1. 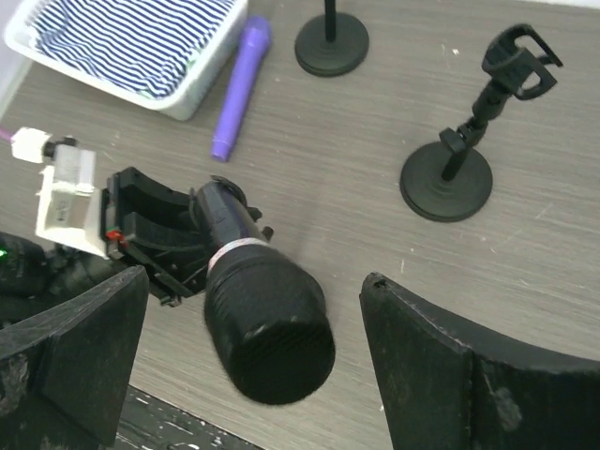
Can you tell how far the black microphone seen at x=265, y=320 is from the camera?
0.123m, roughly.
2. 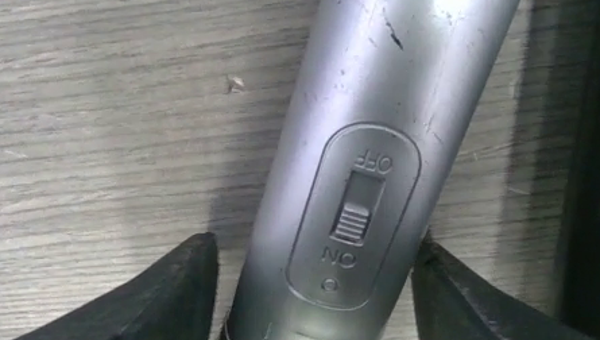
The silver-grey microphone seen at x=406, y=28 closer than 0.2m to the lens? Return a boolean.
true
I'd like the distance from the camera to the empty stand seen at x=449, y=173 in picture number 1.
Approximately 0.513m.
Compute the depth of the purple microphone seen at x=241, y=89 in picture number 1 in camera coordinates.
Close to 0.595m.
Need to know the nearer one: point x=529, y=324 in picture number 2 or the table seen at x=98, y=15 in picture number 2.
Looks like point x=529, y=324 in picture number 2.
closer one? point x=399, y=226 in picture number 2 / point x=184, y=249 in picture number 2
Point x=399, y=226 in picture number 2 sits closer.
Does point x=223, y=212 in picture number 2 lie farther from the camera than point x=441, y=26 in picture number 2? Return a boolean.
true
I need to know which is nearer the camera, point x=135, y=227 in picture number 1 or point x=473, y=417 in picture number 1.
Looks like point x=473, y=417 in picture number 1.
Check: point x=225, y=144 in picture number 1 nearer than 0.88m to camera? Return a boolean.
true
